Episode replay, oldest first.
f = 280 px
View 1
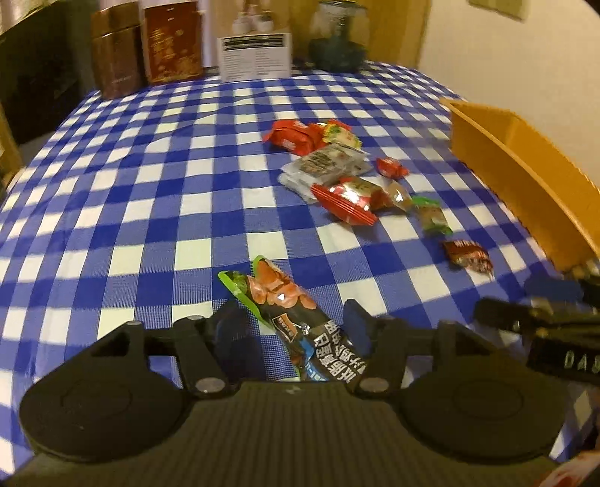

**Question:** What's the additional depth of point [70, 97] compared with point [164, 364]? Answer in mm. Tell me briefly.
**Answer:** Close to 373 mm.

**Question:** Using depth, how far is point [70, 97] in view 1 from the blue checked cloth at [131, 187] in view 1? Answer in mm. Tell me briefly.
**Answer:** Looks like 616 mm.

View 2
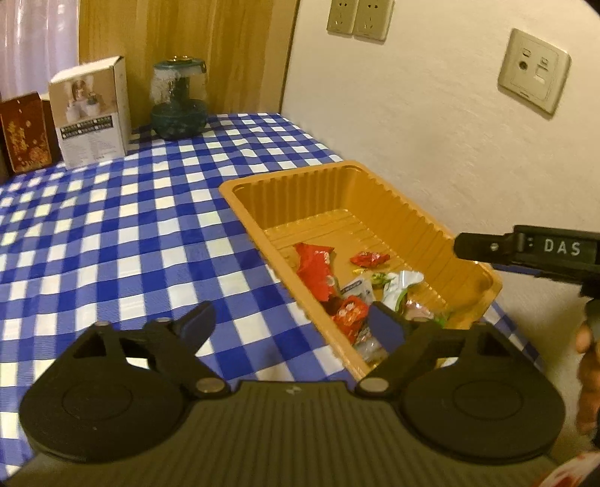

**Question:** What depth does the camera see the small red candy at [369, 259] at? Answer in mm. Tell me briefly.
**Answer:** About 319 mm from the camera.

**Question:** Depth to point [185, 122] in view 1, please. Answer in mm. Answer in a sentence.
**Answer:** It's 339 mm away.

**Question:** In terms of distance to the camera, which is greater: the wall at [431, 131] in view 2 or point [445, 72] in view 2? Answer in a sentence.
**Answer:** My answer is the wall at [431, 131] in view 2.

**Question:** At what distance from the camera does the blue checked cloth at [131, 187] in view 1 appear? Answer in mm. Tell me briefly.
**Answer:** Close to 242 mm.

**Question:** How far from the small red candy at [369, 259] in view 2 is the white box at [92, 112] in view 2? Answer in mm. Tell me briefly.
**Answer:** About 506 mm apart.

